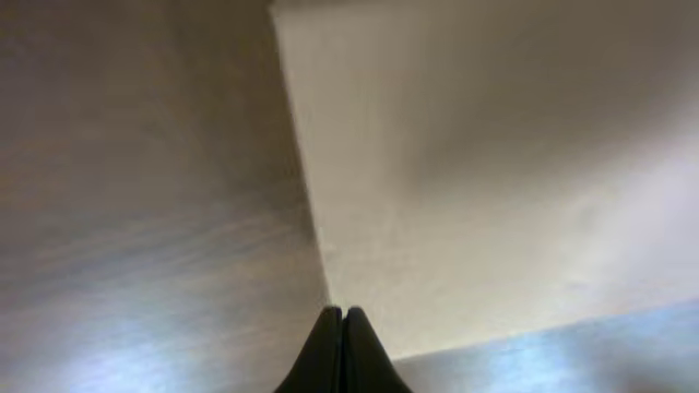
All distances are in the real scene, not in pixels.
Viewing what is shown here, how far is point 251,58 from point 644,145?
19.7 cm

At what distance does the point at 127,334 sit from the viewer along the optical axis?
0.788ft

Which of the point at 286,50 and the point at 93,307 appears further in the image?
the point at 93,307

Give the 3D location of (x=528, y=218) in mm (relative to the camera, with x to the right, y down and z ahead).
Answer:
(68, 8, 136)

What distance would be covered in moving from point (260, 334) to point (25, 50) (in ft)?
0.722

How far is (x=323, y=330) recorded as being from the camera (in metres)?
0.077

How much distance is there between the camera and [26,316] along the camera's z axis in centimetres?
23.0

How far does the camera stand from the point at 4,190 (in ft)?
0.692

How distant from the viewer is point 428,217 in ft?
0.424

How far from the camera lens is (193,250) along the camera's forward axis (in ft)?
0.757

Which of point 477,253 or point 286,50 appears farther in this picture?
point 477,253

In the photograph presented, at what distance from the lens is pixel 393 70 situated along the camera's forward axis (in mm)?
118

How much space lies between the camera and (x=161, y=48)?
20.1 centimetres

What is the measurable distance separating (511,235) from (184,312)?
0.214m

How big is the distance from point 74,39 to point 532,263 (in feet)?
0.851

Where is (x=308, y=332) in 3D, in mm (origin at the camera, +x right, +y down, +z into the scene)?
(-31, 97, 254)

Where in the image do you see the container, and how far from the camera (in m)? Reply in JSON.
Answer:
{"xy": [470, 186], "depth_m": 0.130}

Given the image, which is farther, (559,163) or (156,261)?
(156,261)
